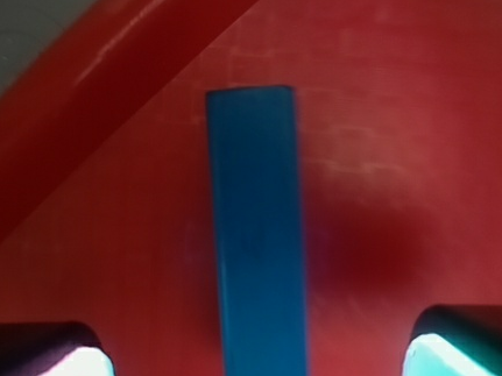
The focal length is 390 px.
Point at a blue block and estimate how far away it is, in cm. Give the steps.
Position in the image: (256, 254)
Endpoints: (218, 263), (304, 258)
Size in pixels = √((304 - 218)² + (263 - 258)²) = 86 px
Real size ≈ 2.4 cm
Distance from the camera = focal length × real size / size in pixels = 390 × 2.4 / 86 = 10.9 cm
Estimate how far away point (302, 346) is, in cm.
11.3
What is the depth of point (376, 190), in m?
0.12
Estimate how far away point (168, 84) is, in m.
0.12
